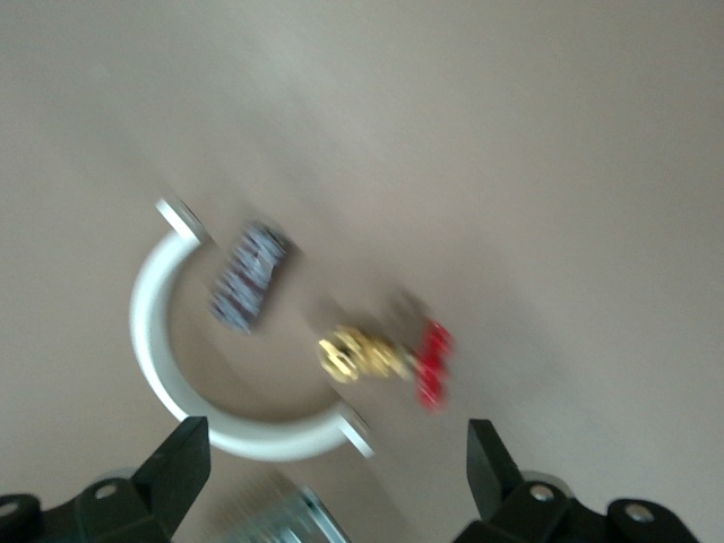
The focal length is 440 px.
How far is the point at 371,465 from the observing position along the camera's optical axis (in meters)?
0.310

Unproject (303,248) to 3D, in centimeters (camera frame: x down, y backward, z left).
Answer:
(-1.8, -28.5, 4.0)

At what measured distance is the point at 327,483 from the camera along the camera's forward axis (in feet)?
1.029

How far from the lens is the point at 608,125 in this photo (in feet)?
0.868

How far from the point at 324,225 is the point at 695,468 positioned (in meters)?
0.304

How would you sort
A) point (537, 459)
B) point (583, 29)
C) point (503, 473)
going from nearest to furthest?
point (503, 473) → point (583, 29) → point (537, 459)

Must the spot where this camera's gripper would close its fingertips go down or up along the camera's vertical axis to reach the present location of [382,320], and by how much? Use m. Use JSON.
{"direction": "up", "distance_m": 0.033}

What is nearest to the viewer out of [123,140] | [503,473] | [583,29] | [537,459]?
[503,473]

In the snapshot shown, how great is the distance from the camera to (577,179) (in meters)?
0.271

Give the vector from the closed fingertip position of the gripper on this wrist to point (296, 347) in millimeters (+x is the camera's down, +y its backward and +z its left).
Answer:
(-14, -133, 36)

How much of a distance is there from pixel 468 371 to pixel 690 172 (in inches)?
7.28

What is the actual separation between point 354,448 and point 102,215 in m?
0.232

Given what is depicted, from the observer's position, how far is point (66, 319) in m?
0.299

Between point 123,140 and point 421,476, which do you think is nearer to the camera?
point 123,140

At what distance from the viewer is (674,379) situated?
29.0cm

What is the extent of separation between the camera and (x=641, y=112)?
263mm

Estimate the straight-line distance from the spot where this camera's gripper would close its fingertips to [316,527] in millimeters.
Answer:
179

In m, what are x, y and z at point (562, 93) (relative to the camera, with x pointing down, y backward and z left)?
(-0.110, -0.262, -0.119)

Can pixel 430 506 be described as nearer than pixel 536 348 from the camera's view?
No

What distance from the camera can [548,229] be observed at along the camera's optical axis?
0.277 m

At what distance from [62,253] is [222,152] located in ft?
0.426

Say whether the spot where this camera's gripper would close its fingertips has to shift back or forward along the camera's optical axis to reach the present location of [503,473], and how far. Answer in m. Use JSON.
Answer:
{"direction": "back", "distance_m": 0.048}

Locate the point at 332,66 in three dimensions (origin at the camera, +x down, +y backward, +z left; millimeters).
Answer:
(-127, -265, 20)

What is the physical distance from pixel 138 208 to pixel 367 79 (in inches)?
6.61

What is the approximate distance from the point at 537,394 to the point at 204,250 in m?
0.243

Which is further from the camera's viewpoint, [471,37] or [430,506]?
[430,506]

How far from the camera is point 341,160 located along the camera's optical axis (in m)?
0.274
